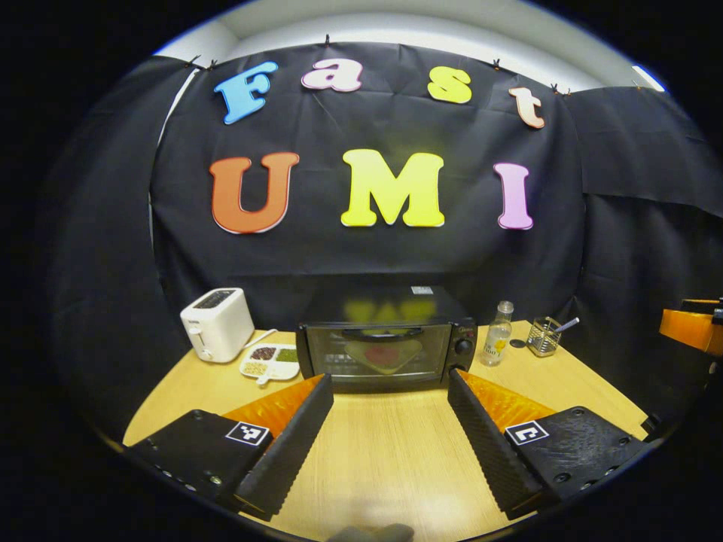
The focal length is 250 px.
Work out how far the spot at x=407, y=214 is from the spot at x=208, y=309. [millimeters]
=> About 660 millimeters.
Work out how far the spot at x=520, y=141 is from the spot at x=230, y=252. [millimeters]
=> About 1160 millimeters.
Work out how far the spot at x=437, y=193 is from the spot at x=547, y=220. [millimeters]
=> About 498 millimeters.
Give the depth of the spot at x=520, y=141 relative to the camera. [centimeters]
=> About 66.6 centimeters.
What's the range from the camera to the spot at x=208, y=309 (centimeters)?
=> About 49.8 centimeters.
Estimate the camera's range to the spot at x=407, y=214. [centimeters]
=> About 75.1 centimeters.
